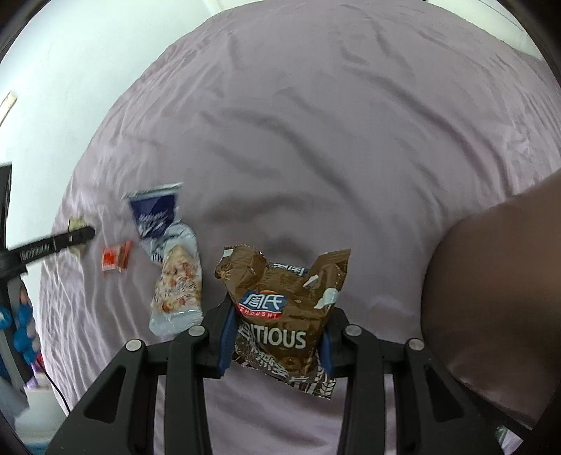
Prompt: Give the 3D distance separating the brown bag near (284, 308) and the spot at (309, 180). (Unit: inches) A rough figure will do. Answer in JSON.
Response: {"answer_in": 4}

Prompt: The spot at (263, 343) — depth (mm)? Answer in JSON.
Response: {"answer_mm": 84}

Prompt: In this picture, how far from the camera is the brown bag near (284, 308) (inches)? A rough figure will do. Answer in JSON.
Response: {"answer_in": 3}

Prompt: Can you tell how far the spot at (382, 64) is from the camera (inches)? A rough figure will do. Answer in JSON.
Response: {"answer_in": 7}

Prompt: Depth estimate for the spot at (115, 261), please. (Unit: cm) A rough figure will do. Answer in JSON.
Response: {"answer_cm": 18}

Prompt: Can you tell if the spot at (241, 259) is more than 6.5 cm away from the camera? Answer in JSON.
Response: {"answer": true}

